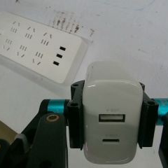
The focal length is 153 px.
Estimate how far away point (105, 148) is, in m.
0.088
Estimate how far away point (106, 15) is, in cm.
27.7
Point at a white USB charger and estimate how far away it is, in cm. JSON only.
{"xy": [113, 124], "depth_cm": 8.3}
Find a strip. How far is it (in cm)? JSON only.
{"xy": [36, 45], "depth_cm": 28.3}
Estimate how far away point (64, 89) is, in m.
0.286
